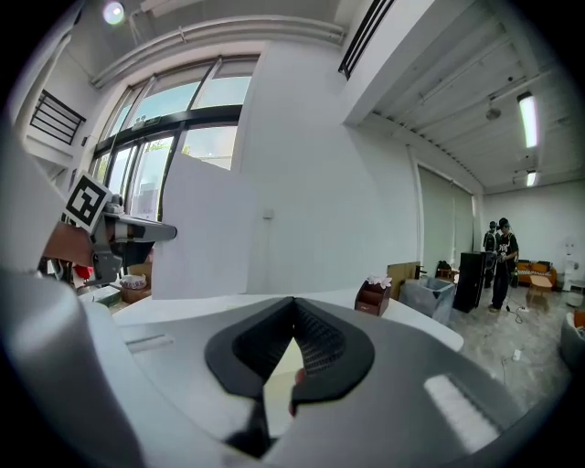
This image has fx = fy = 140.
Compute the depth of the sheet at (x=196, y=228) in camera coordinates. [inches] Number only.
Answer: 9.5
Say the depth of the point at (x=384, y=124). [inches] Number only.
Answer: 52.6
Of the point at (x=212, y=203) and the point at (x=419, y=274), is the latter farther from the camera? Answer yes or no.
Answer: yes
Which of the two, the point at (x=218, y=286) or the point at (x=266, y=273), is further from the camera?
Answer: point at (x=266, y=273)
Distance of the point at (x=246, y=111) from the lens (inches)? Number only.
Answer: 46.3
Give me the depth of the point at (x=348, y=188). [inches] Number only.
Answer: 52.5
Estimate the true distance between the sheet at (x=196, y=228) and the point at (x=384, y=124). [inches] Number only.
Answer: 87.7
